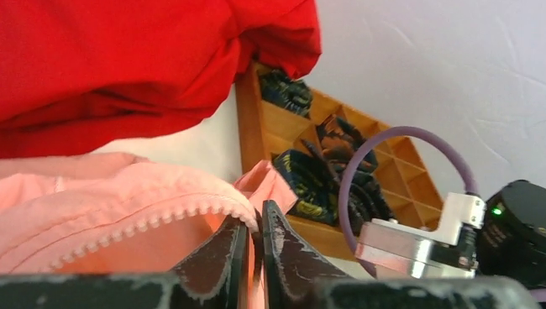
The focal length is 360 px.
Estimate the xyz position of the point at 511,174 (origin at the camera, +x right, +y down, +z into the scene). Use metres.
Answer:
(0.403, 0.034, 0.622)

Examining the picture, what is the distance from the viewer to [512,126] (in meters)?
0.60

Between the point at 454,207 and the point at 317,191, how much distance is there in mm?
212

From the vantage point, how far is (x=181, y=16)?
11.39 inches

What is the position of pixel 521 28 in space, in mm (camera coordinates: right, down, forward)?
(370, -189, 554)

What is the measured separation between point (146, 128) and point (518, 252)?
0.33 metres

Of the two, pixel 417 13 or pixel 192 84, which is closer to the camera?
pixel 192 84

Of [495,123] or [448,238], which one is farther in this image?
[495,123]

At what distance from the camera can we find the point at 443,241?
199mm

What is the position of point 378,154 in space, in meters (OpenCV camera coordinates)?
(0.163, 0.001, 0.569)

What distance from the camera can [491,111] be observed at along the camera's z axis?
0.61 metres

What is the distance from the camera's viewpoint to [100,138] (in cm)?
33.0

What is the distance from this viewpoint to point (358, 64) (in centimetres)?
68.6

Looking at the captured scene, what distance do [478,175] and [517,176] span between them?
0.186 feet

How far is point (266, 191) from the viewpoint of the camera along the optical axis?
307mm

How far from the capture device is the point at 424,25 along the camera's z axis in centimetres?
61.4

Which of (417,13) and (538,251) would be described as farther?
(417,13)

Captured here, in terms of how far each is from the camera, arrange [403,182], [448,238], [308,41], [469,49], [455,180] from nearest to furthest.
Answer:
[448,238] → [308,41] → [403,182] → [469,49] → [455,180]

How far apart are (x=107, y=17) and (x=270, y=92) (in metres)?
0.25

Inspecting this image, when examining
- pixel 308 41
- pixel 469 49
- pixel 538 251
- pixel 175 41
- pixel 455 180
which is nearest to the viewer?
pixel 538 251

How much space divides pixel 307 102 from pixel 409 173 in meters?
0.24

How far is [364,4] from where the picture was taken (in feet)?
2.12

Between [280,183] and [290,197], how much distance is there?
0.054 ft
